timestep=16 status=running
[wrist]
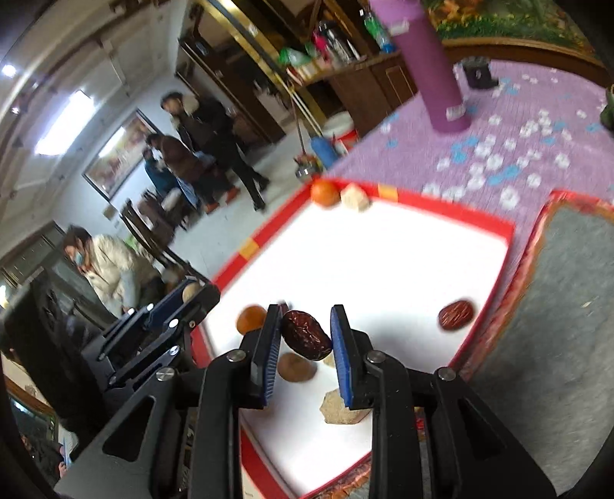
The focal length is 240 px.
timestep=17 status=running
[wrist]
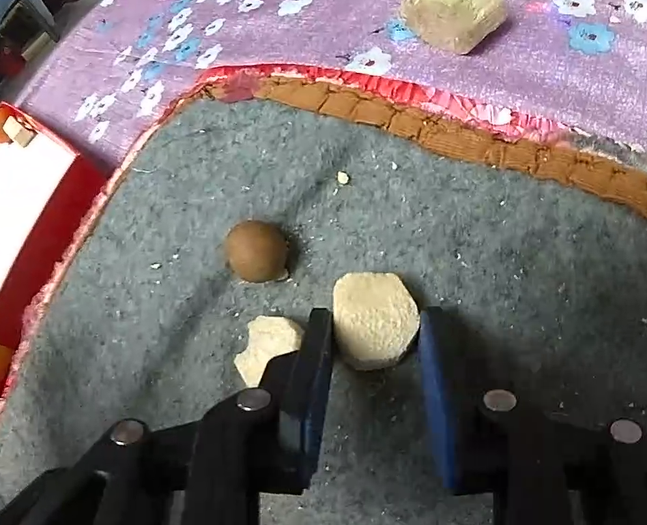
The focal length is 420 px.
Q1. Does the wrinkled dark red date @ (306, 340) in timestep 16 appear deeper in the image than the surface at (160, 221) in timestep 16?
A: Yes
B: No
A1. B

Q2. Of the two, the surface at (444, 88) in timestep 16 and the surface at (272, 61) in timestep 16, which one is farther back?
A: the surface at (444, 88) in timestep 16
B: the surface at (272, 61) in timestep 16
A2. B

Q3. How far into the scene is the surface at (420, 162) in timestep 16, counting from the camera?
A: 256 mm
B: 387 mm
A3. A

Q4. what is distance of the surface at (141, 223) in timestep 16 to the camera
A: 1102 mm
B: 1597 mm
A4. A

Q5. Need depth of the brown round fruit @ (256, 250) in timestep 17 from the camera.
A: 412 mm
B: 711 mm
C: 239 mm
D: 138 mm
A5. D

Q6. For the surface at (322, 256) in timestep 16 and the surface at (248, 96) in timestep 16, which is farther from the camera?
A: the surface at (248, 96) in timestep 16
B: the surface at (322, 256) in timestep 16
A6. A

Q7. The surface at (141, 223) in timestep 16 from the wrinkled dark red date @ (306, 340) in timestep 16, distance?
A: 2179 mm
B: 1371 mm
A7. B

